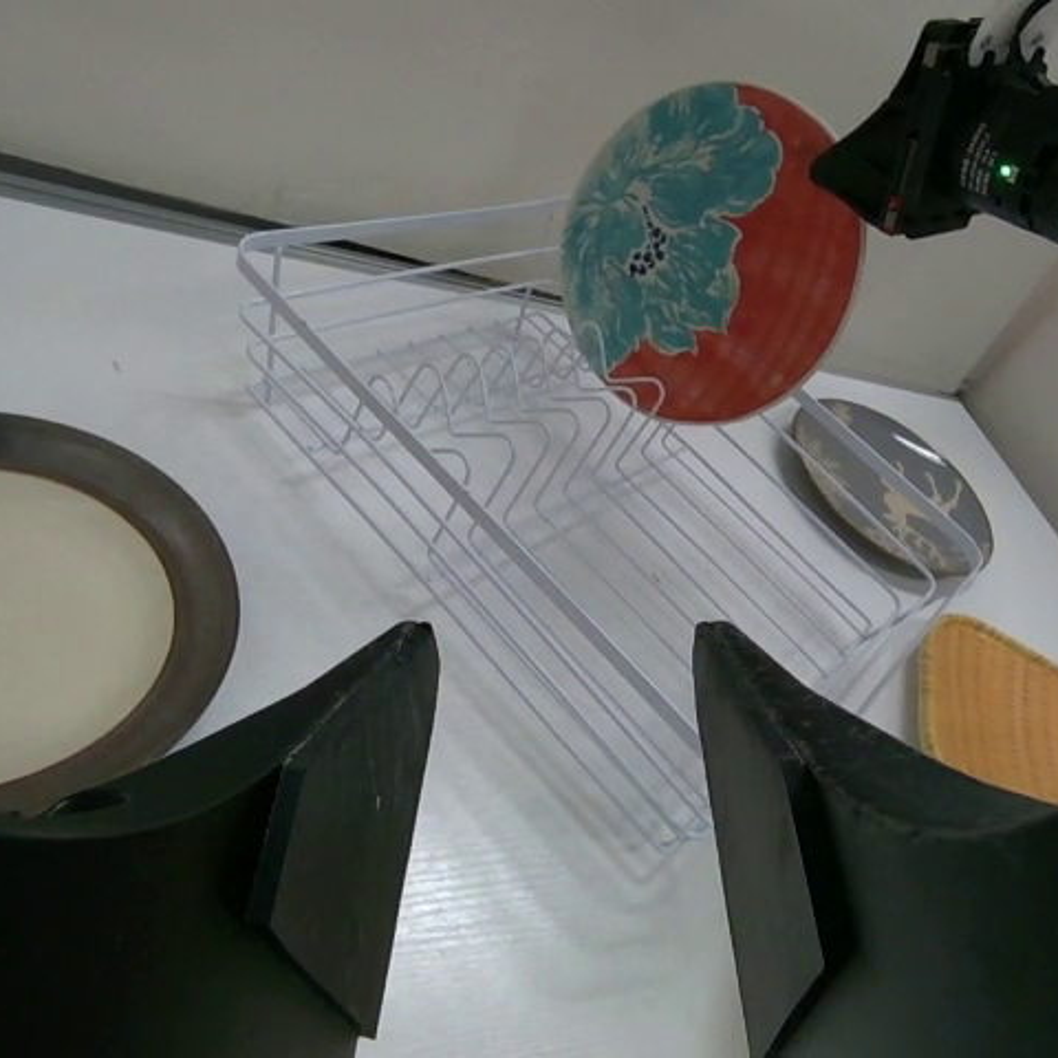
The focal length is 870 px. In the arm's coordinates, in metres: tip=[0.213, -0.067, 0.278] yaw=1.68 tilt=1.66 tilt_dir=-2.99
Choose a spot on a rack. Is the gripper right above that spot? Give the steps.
Rack: at (543, 510)
Going straight down, the gripper lands at: (291, 1050)
Gap right in the picture ≈ 0.087 m
Gap up in the picture ≈ 0.338 m
Picture right, in the arm's axes = (cos(yaw), sin(yaw)) = (cos(1.68), sin(1.68)) = (-0.109, 0.994)
Picture up, in the arm's axes = (-sin(yaw), cos(yaw)) = (-0.994, -0.109)
Move = gap right × picture right + gap up × picture up = 0.087 × (-0.109, 0.994) + 0.338 × (-0.994, -0.109) = (-0.345, 0.050) m
Goal = tip + move = (0.213, -0.067) + (-0.345, 0.050) = (-0.132, -0.017) m
Distance to move = √((-0.345)² + 0.050²) = 0.349 m
Lined up (within 0.02 m)? 0.349 ≥ 0.02, so no
